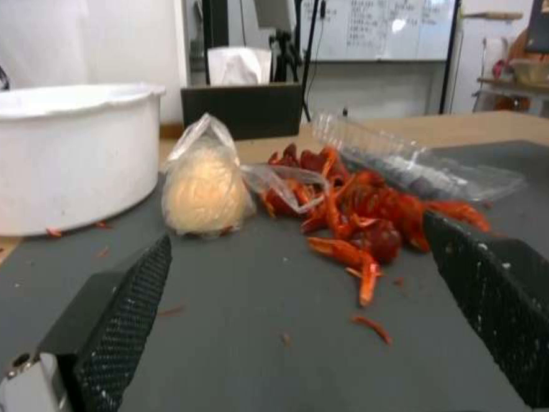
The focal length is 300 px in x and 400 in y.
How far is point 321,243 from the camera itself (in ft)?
0.851

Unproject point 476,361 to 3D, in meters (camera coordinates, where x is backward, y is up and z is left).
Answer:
(-0.175, -0.067, -0.116)

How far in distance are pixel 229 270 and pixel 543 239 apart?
0.957 ft

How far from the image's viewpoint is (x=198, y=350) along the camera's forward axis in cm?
18.0

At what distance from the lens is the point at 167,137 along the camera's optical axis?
0.601 metres

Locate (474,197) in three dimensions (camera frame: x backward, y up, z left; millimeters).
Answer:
(-337, 7, -221)

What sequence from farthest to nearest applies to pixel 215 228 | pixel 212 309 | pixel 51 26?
pixel 51 26
pixel 215 228
pixel 212 309

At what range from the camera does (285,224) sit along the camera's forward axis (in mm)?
307

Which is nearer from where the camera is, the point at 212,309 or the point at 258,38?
the point at 212,309

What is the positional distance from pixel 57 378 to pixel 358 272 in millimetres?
209

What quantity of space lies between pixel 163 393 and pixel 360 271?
15.4 centimetres

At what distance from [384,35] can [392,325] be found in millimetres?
2723

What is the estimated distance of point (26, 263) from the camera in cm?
25.2

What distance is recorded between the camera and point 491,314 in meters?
0.086

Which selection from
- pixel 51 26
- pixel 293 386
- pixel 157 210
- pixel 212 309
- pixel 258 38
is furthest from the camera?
pixel 258 38

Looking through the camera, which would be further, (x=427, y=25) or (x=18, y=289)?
(x=427, y=25)

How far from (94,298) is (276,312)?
142mm

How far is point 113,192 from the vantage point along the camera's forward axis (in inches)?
11.99

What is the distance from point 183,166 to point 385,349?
0.202 metres

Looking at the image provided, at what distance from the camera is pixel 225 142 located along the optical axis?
11.88 inches

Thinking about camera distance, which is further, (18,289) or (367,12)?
(367,12)

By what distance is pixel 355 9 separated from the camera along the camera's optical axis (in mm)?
2402

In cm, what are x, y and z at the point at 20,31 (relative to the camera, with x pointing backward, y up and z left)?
(-53.7, 23.9, 46.3)
